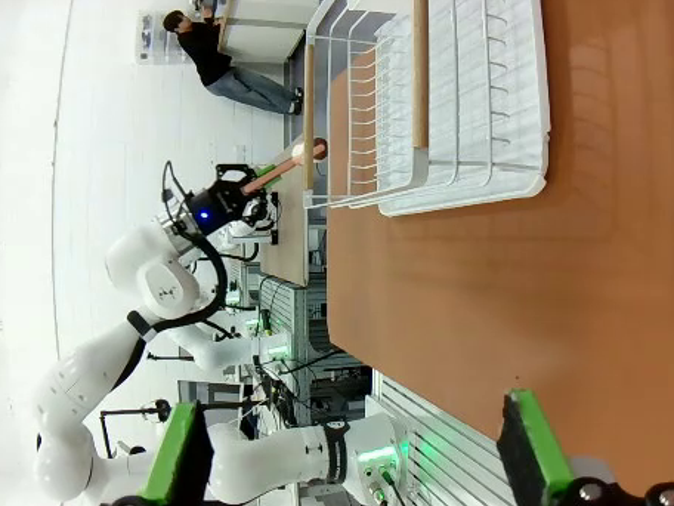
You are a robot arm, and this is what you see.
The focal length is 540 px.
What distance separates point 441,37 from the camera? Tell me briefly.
The depth of point 441,37 is 27.6 inches.

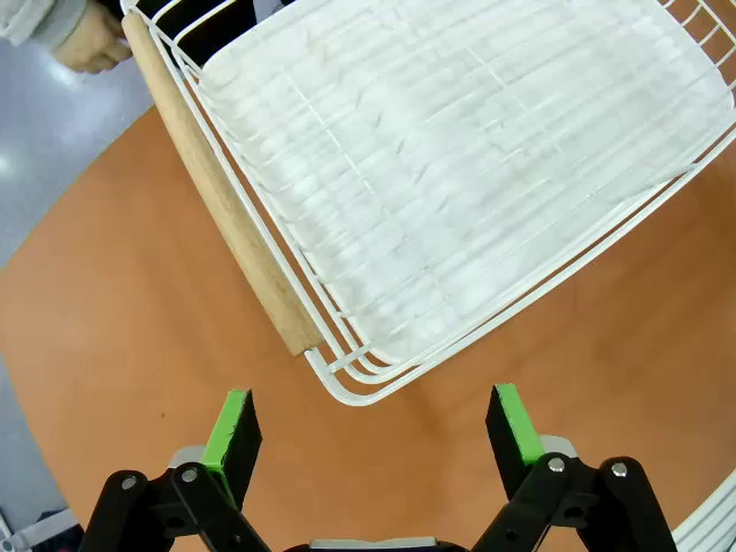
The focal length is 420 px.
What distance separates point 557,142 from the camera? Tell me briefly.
The depth of point 557,142 is 11.5 inches.

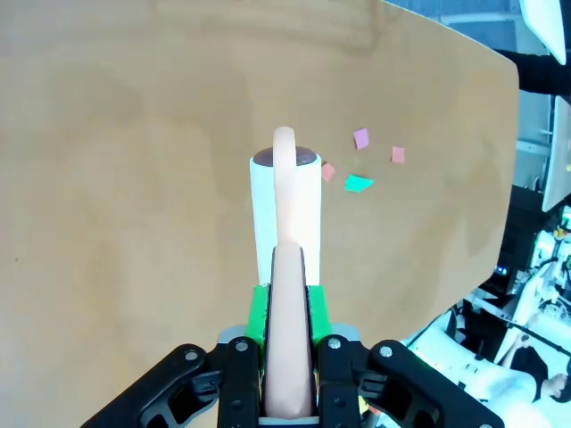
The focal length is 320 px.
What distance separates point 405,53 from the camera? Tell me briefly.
The depth of point 405,53 is 15.4 inches.

